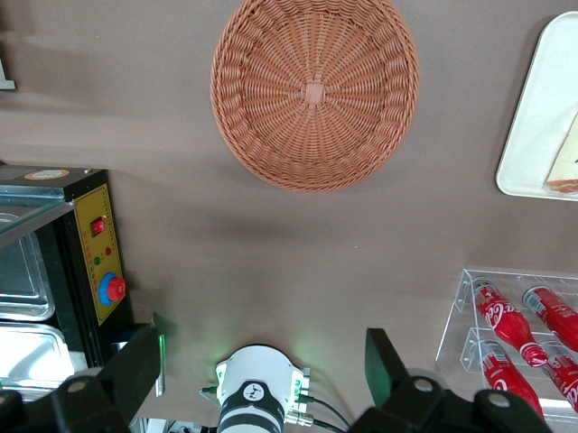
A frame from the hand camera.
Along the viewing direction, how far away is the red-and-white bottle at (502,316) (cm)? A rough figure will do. 55cm
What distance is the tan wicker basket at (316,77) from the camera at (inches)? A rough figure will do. 21in
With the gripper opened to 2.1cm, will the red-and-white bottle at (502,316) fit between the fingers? no
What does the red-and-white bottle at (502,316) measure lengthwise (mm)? 163mm
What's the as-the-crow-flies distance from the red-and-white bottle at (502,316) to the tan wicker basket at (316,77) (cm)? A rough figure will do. 47cm
